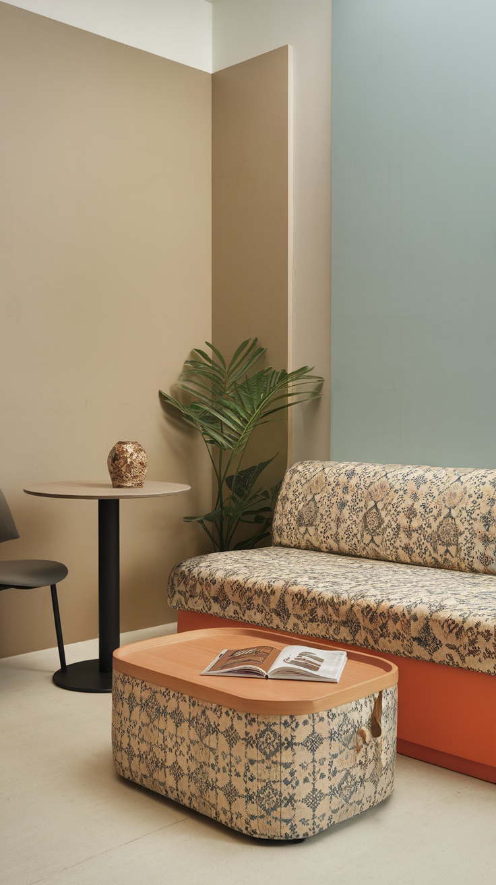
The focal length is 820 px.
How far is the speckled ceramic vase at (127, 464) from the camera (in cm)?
338.3
